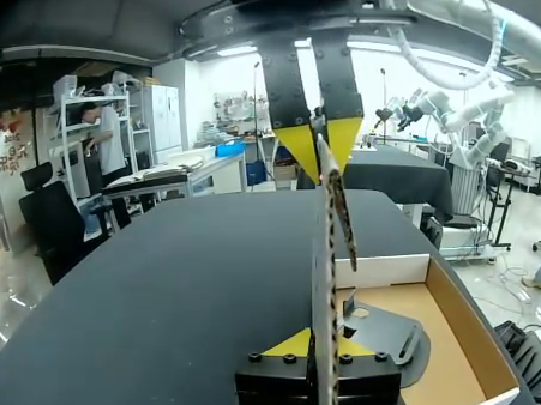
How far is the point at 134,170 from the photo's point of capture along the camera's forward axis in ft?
10.23

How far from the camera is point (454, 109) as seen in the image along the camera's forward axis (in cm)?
105.6

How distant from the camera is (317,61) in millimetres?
126

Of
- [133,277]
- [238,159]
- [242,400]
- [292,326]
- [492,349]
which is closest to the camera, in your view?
[242,400]

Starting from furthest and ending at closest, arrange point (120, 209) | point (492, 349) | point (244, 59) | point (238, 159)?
point (244, 59)
point (120, 209)
point (238, 159)
point (492, 349)

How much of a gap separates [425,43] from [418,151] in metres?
2.01

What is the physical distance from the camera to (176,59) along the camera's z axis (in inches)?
153.61

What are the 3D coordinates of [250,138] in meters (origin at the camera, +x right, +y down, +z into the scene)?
(-0.391, -1.161, 4.475)

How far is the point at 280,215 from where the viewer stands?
0.55 metres

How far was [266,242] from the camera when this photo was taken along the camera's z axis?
0.43 m

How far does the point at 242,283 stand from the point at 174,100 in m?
4.43

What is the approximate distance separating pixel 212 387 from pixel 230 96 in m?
5.02

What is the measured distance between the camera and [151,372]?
0.19 metres

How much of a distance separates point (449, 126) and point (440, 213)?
503 mm

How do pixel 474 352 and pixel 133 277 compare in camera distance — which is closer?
pixel 474 352

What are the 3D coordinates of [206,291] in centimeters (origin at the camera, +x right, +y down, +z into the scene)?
(-8.6, 11.3, 31.0)

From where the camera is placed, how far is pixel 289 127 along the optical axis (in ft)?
0.44

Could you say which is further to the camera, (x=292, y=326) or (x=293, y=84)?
(x=292, y=326)

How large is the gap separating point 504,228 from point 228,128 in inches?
185.34

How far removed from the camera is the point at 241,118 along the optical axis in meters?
4.71

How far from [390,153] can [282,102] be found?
1.49 m

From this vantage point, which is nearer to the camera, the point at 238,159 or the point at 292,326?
the point at 292,326

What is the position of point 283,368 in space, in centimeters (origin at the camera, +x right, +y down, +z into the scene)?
(0.2, 5.2, 6.7)
